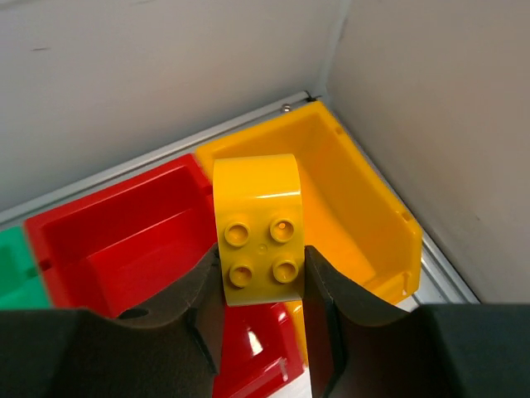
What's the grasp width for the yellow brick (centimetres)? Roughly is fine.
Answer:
~3 cm
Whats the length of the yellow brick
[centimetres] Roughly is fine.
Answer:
~6 cm
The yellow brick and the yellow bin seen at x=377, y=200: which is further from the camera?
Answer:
the yellow bin
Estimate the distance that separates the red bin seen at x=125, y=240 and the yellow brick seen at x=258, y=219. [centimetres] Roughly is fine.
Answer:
~21 cm
